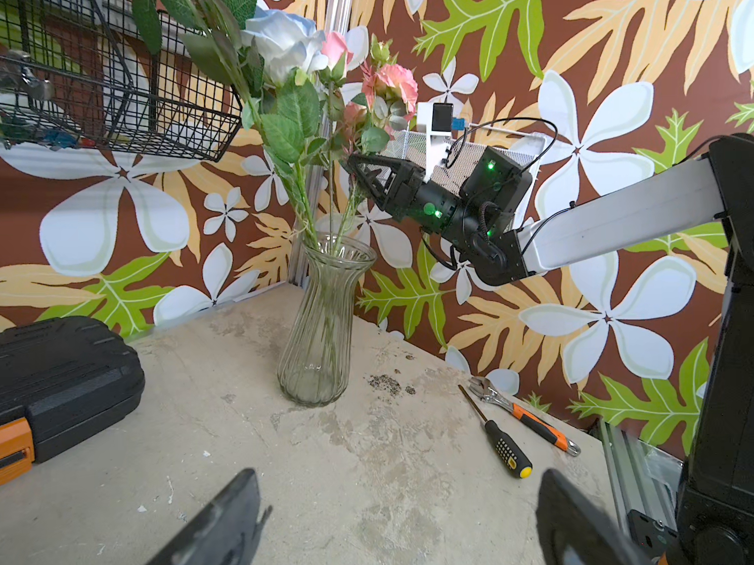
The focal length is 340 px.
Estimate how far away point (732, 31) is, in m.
0.455
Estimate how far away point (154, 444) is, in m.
0.370
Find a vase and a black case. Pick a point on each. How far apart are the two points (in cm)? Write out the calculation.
Vase: at (315, 358), depth ≈ 45.8 cm
Black case: at (55, 371), depth ≈ 33.1 cm
Difference across the image ≈ 22.3 cm
Depth difference = 45.8 - 33.1 = 12.7 cm
Straight-line distance = √(difference across the image² + depth difference²) = √(22.3² + 12.7²) = 25.7 cm
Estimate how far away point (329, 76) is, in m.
0.342
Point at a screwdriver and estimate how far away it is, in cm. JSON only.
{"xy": [507, 451], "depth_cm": 48.2}
